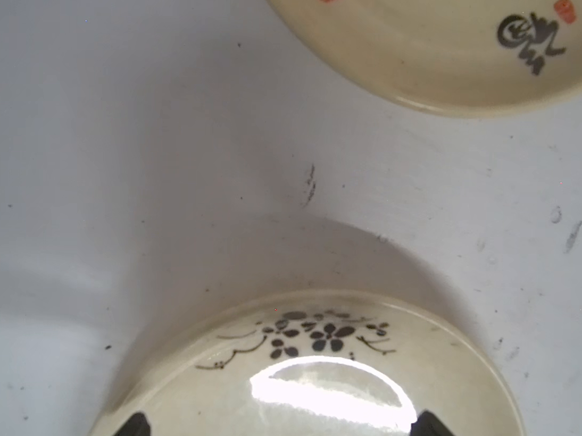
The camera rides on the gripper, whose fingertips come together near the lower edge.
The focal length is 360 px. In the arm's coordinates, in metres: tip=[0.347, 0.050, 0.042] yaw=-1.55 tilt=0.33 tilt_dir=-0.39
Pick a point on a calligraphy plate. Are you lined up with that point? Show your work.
Calligraphy plate: at (287, 395)
Spot straight below the gripper: (268, 367)
Gap right in the image ≈ 0.007 m
Gap up in the image ≈ -0.011 m
Image right, in the arm's axes = (cos(yaw), sin(yaw)) = (cos(-1.55), sin(-1.55)) = (0.021, -1.000)
Image up, in the arm's axes = (-sin(yaw), cos(yaw)) = (1.000, 0.021)
Move = gap right × image right + gap up × image up = 0.007 × (0.021, -1.000) + (-0.011) × (1.000, 0.021) = (-0.011, -0.007) m
Target = tip + move = (0.347, 0.050) + (-0.011, -0.007) = (0.336, 0.043) m
Distance to move = √((-0.011)² + (-0.007)²) = 0.013 m
Lined up (within 0.02 m)? 0.013 < 0.02, so yes
